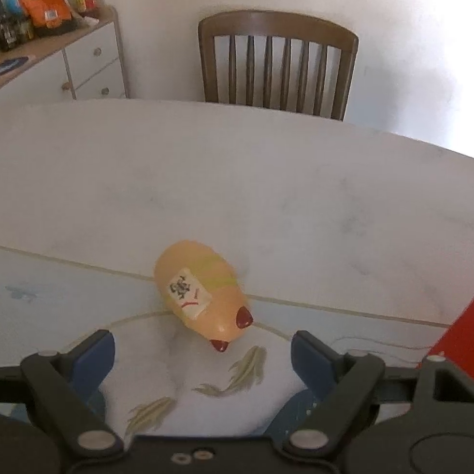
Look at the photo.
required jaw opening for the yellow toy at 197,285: 4.6 cm
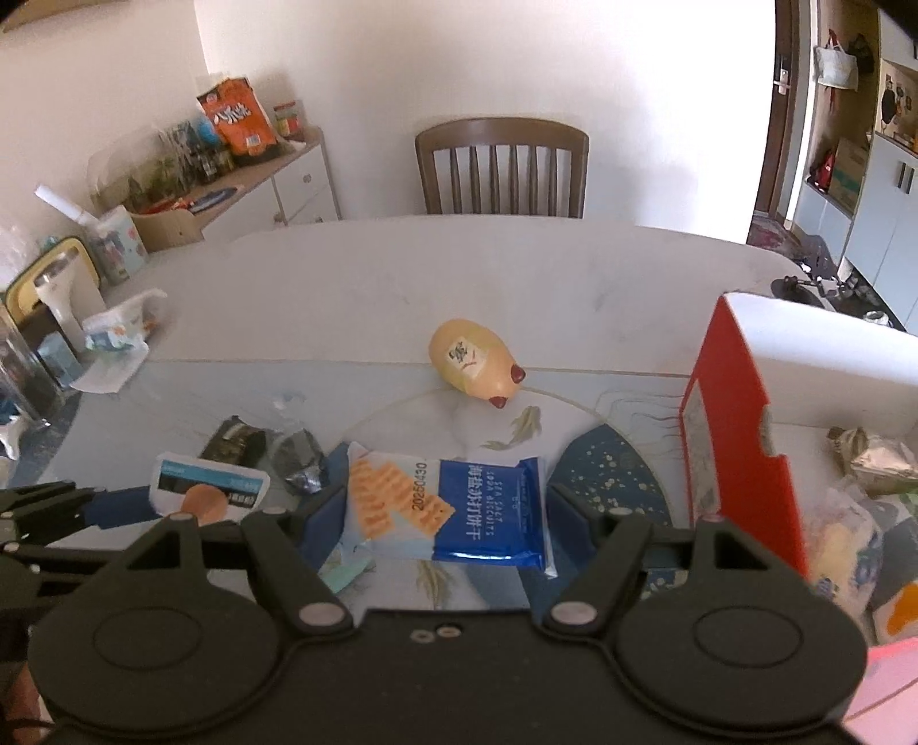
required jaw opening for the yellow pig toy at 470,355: 4.7 cm
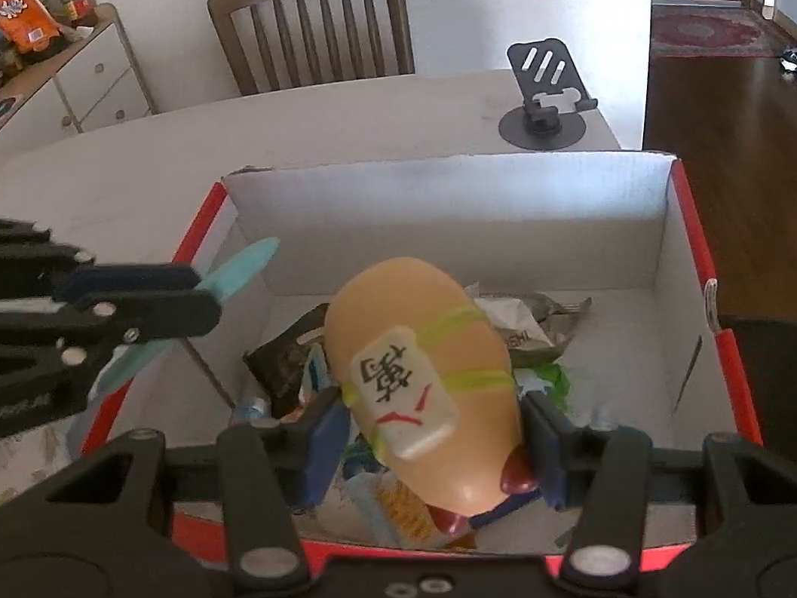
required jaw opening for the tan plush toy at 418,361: 3.9 cm
